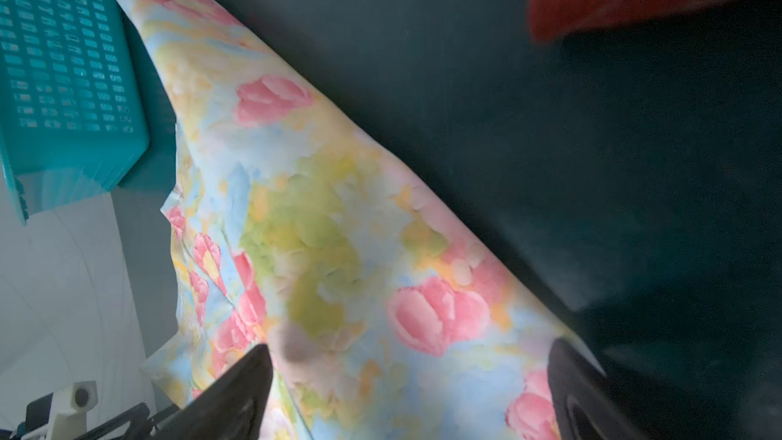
**Question:** If the camera rolled a half turn around its lens axis, which side of the image would the teal plastic basket at [65, 41] be on, right or left?
**Answer:** right

**Question:** Which way should the camera pan to push the teal plastic basket at [65, 41] further from the centre of the view, right or left?
**Answer:** right

